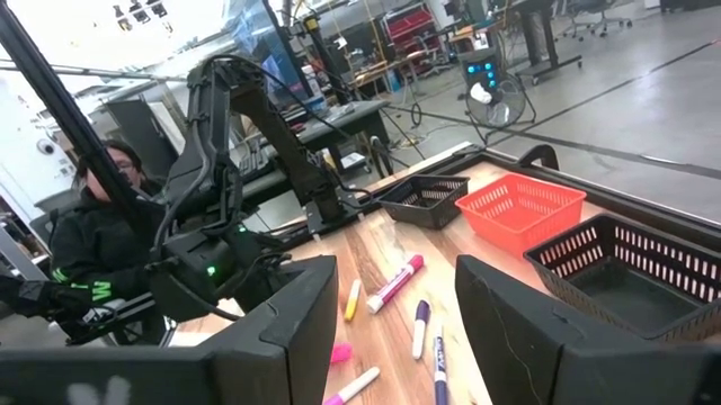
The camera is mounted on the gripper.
Looking through the camera, the marker @ (379,299) is about 506 mm away.
In the wrist camera image, the vertical offset of the marker @ (379,299) from the gripper's pointing line is 245 mm down.
